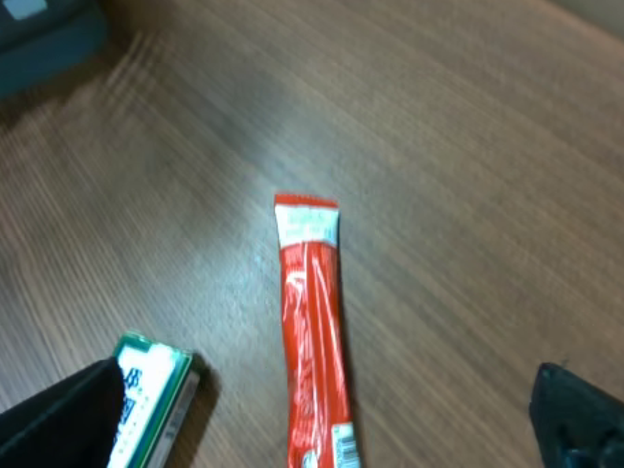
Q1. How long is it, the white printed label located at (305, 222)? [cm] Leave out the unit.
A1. 3.0

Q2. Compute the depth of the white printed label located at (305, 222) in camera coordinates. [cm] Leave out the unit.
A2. 22.3

